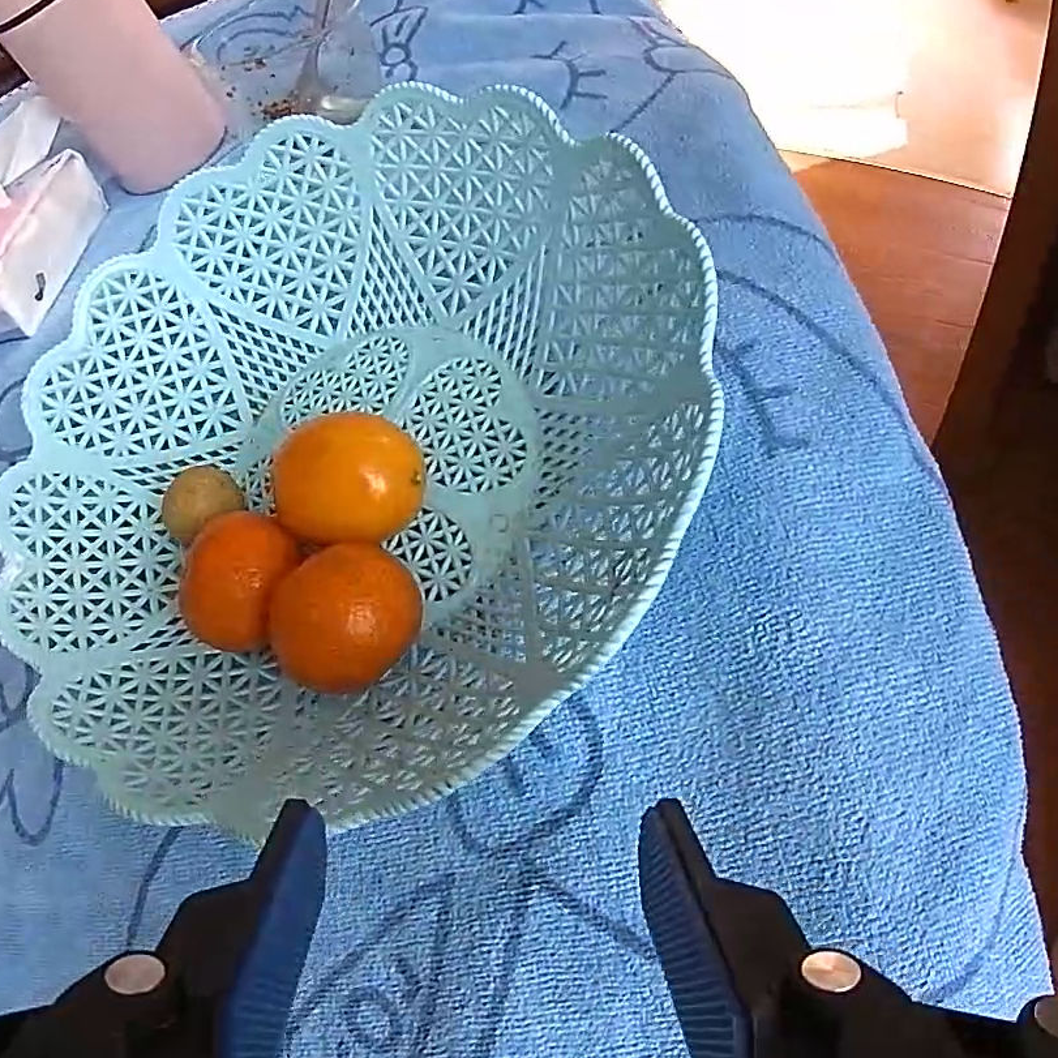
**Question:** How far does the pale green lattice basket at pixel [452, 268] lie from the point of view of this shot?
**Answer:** Approx. 9.1 in

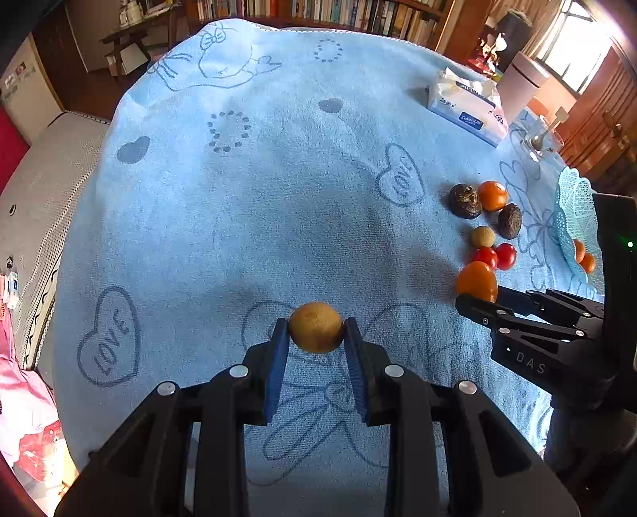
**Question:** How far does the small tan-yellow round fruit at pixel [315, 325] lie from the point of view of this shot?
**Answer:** Approx. 4.3 in

